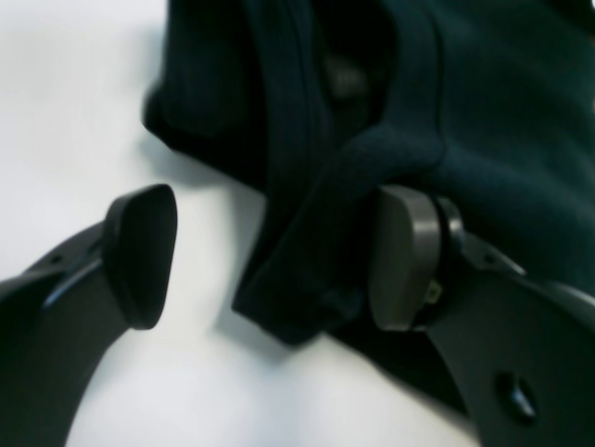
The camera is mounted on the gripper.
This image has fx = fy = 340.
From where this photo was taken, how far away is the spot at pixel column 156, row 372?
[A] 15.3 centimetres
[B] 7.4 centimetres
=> [A] 15.3 centimetres
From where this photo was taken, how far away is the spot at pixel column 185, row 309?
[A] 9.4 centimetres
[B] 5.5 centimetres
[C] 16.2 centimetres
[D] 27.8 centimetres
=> [C] 16.2 centimetres
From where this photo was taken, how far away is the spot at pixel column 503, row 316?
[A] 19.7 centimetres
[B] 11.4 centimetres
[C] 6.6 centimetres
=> [C] 6.6 centimetres
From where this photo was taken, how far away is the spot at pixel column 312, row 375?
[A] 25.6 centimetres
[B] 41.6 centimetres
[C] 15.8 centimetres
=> [C] 15.8 centimetres
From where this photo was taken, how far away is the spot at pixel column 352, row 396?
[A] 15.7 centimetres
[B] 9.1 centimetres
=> [A] 15.7 centimetres
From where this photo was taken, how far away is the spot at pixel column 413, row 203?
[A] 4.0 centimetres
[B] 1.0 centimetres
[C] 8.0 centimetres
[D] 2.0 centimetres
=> [C] 8.0 centimetres
